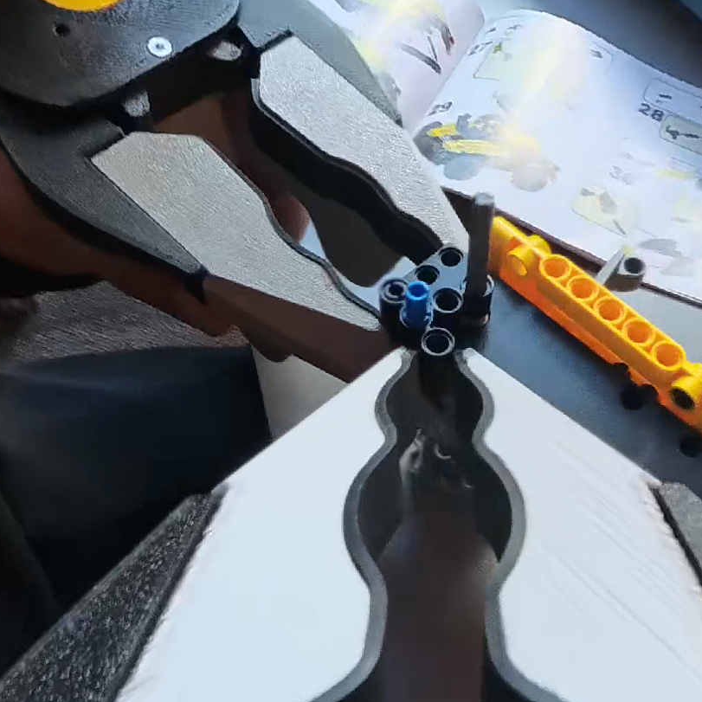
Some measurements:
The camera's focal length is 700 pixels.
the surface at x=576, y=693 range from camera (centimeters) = 6.3
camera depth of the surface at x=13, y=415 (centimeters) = 36.2
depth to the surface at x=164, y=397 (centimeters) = 37.5
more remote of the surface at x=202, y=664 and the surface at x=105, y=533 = surface at x=105, y=533
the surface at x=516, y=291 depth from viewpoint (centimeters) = 16.3
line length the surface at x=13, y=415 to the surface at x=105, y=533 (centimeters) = 7.7
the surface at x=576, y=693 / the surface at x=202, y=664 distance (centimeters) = 3.8
